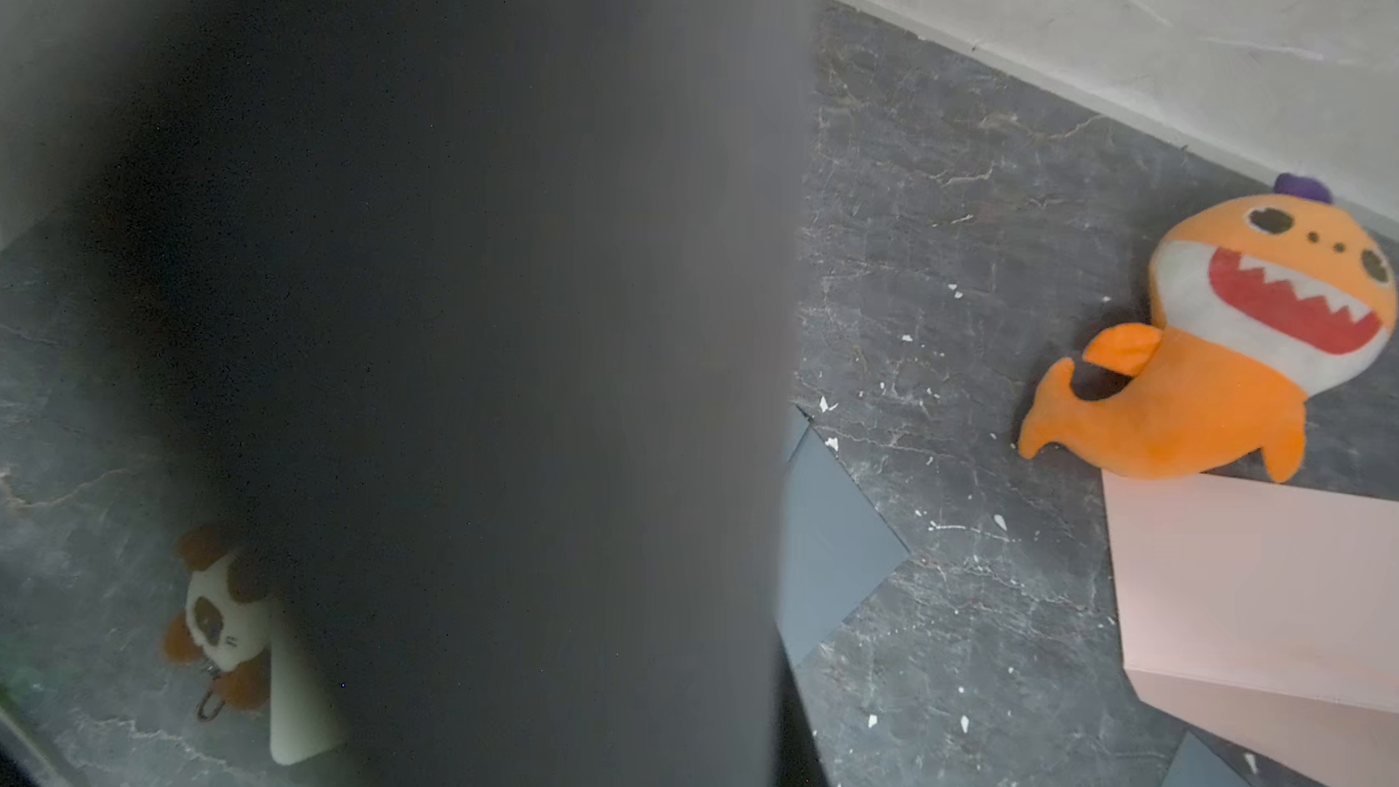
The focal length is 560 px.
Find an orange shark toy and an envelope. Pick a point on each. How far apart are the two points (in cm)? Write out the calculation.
Orange shark toy: pixel (1273, 284), depth ≈ 31.7 cm
Envelope: pixel (1311, 632), depth ≈ 32.5 cm
Gap in the image plane ≈ 19.0 cm
Depth gap = 32.5 - 31.7 = 0.8 cm
Total distance = sqrt(gap in the image plane^2 + depth gap^2) = sqrt(19.0^2 + 0.8^2) = 19.0 cm
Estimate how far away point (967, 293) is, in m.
0.407
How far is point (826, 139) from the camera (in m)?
0.459
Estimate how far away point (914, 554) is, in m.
0.339
